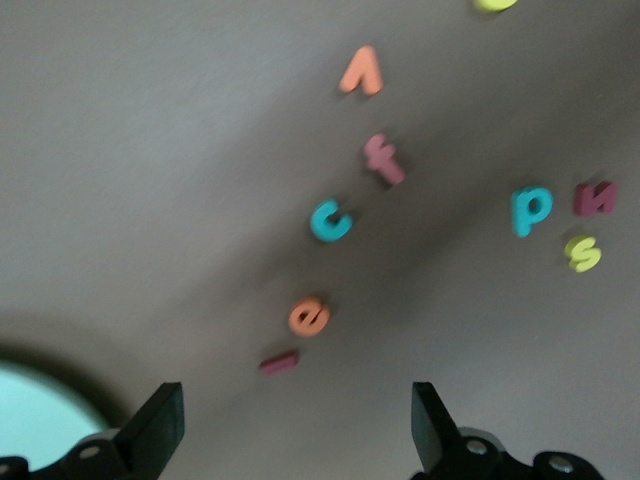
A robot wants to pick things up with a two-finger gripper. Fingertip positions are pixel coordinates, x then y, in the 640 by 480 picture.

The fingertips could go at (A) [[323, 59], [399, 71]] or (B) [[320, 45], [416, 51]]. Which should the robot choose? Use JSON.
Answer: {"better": "A", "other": "slips"}

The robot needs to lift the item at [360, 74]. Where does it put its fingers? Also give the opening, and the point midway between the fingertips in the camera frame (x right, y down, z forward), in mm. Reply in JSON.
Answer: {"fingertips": [[309, 67], [409, 78]], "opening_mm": 60, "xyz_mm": [22, -101, 228]}

